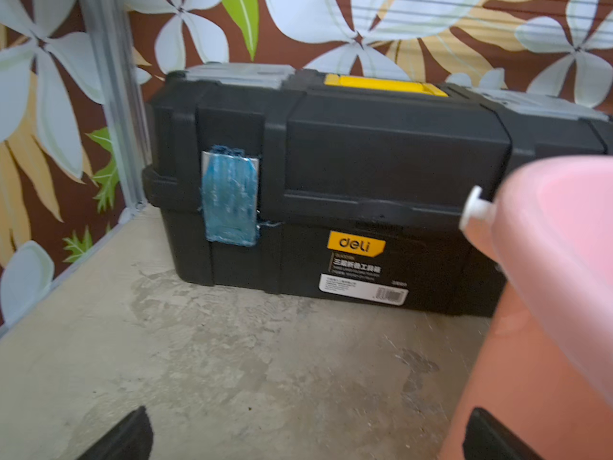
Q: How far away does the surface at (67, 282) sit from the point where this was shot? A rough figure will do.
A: 326 mm
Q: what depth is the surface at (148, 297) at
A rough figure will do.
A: 317 mm
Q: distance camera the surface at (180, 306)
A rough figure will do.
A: 310 mm
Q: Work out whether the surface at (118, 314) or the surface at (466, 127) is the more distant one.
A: the surface at (118, 314)
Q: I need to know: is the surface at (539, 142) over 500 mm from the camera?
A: no
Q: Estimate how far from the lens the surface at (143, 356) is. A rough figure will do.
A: 261 mm
